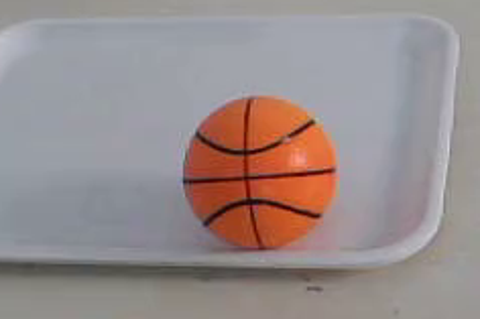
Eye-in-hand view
The tray at [29, 133] — depth? 49.2 centimetres
For the orange ball at [257, 175], is its width over 3.1 centimetres? Reply YES or NO. YES
Report the depth value at the orange ball at [257, 175]. 37.1 centimetres
